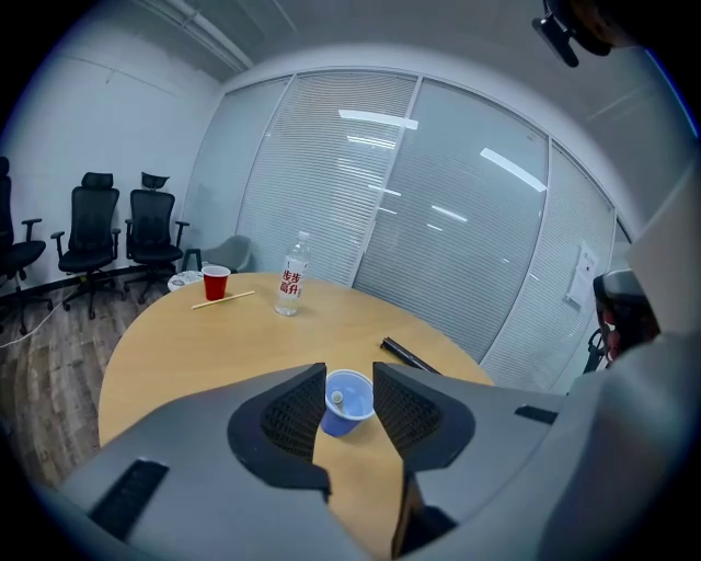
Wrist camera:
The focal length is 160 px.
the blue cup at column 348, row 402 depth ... 20 cm
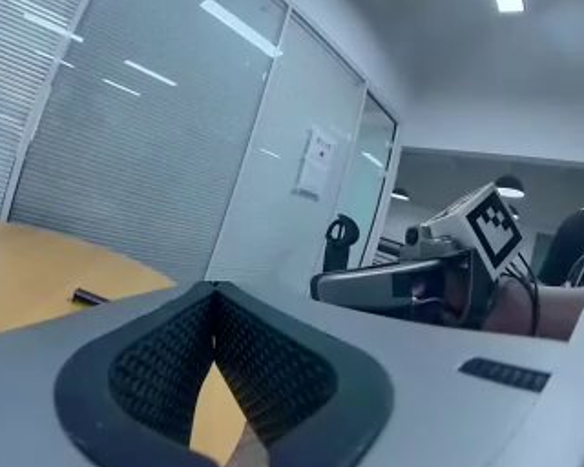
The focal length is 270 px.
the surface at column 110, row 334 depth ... 7 cm
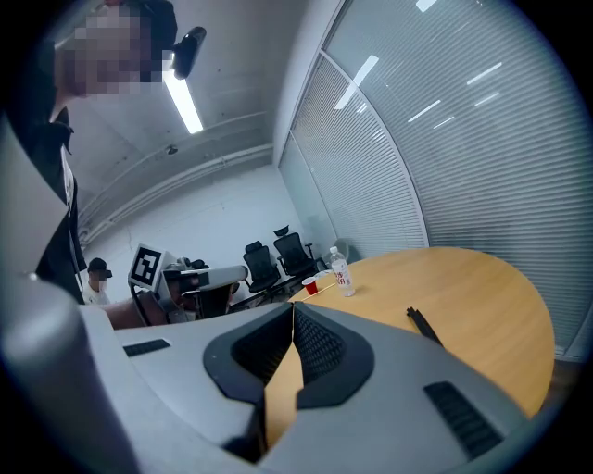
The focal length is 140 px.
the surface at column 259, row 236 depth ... 281 cm
